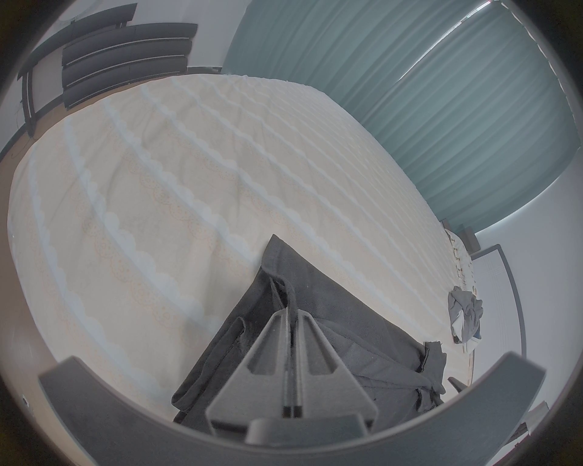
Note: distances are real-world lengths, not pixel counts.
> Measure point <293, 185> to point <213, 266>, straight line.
Straight-line distance, point <293, 185> to point <213, 266>: 17 cm.
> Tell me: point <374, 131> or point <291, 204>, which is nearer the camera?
Of point <374, 131> and point <291, 204>, the one in front from the camera's view is point <291, 204>.
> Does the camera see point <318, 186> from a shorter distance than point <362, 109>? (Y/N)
Y
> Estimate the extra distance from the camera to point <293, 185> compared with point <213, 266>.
Measured from the camera, point <293, 185> sits behind point <213, 266> by 10 cm.
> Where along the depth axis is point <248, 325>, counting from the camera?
The photo places point <248, 325> at a depth of 12 cm.
